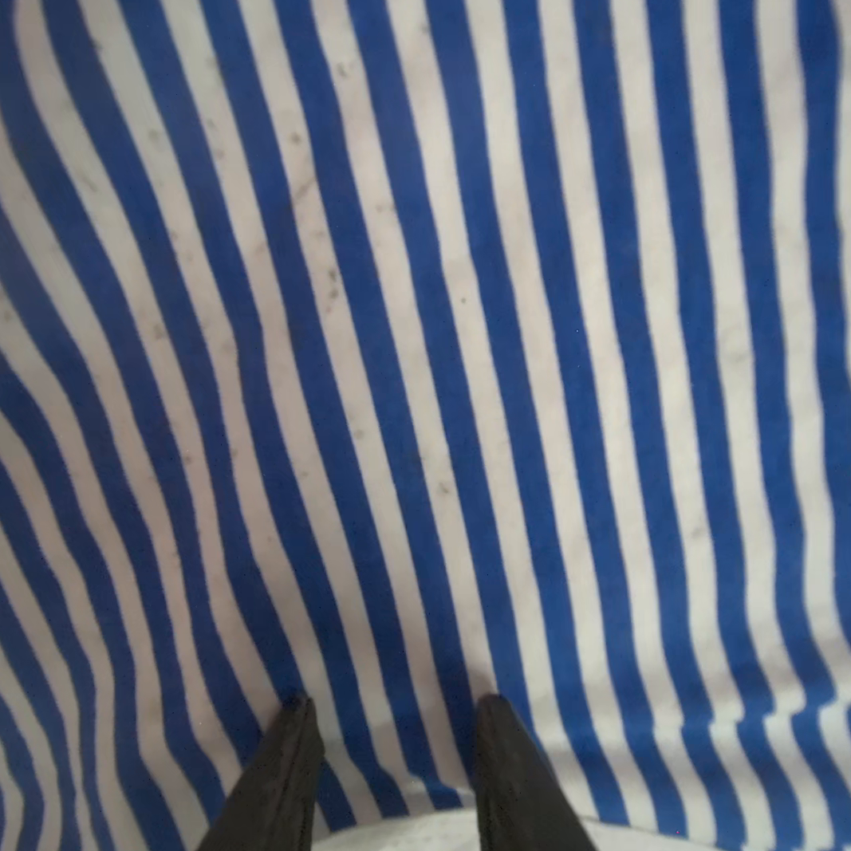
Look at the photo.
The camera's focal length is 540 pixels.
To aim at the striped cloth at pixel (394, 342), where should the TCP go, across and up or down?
right: 0.00m and up: 0.06m

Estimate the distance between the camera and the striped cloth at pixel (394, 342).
0.08m

